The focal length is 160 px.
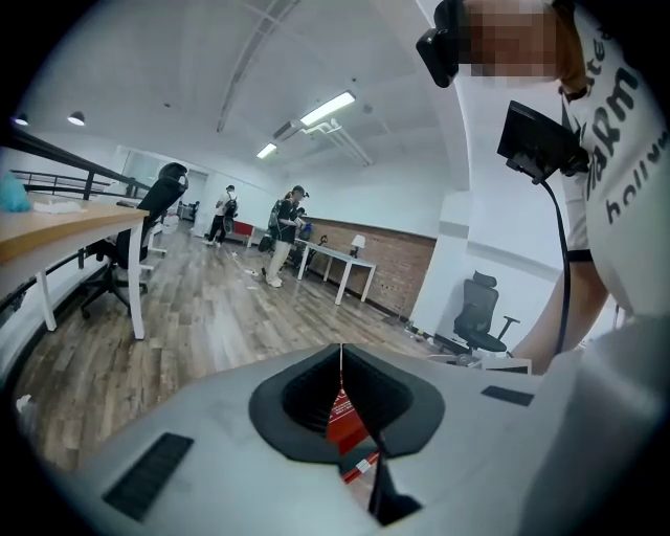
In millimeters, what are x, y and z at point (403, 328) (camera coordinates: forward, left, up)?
(2193, -959, -910)

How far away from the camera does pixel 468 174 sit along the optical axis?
1.380 m

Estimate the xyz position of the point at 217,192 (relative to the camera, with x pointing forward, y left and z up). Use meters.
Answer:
(4.024, 3.882, 2.405)

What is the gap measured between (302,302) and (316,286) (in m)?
0.938

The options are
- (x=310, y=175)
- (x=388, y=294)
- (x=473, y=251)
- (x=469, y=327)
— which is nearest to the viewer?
(x=469, y=327)

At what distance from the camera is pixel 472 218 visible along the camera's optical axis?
1.757m

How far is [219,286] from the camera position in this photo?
163.9 centimetres

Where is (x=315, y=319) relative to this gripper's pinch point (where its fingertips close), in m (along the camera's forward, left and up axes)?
(1.619, 0.276, -0.539)

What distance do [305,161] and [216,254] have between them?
145.78 inches

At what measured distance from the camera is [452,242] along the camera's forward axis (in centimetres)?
191.4

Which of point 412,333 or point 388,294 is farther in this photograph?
point 388,294

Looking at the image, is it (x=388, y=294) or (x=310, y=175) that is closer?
(x=388, y=294)

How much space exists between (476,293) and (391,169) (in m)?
2.637

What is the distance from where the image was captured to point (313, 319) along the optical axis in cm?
171.5

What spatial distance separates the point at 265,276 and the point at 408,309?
2461 mm

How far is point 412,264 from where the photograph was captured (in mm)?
2440

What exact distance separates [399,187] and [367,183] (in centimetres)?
74.2

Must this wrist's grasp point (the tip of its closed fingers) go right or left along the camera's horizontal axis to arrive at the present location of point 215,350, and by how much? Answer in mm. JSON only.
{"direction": "left", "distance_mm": 809}

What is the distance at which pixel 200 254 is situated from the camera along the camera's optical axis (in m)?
2.421

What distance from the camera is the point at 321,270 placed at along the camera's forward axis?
12.651ft

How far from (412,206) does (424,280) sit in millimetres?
1246

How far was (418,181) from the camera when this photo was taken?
238.7 cm

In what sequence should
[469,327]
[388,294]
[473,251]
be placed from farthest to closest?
[388,294] → [473,251] → [469,327]

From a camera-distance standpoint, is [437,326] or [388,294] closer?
[437,326]

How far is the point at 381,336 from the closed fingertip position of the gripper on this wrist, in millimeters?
1897

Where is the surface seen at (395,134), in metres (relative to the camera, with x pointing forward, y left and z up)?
(2.268, -1.003, 2.399)

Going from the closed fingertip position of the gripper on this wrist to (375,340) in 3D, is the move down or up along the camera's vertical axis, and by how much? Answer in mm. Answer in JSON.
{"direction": "down", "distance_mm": 754}
